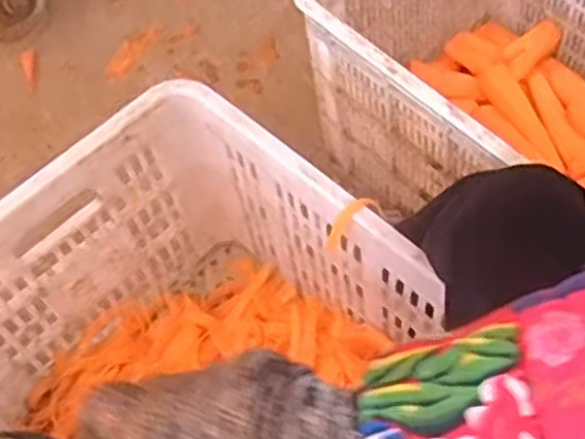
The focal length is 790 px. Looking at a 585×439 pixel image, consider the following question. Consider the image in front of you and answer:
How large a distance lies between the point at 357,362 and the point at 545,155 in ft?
1.183

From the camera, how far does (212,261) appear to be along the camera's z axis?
0.985 metres

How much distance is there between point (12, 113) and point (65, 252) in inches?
15.47

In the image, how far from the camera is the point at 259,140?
0.740 meters

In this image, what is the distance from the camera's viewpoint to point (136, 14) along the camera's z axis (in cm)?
124.2

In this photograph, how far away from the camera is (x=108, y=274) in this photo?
0.878 metres

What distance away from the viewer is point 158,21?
48.47 inches

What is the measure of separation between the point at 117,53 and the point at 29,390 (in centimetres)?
53.3

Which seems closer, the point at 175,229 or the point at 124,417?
the point at 124,417

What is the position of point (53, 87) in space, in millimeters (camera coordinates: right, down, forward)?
(-315, -174, 1161)

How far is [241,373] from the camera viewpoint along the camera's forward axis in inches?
11.42

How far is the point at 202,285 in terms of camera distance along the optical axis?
968 millimetres

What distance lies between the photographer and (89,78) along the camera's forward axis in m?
1.176

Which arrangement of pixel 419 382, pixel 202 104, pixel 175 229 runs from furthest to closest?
pixel 175 229
pixel 202 104
pixel 419 382

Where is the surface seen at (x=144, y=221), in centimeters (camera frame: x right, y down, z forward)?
(-15.0, 0.4, 86.8)

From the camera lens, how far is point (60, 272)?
2.678 ft

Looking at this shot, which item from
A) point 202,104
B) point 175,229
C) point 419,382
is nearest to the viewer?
point 419,382

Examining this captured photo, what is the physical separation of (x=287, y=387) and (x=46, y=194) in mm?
505

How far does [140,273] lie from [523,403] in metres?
0.698

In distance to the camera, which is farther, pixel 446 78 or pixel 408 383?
pixel 446 78

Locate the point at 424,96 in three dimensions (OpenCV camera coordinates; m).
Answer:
(0.127, -0.116, 0.752)

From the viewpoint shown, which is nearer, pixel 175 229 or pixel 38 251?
pixel 38 251
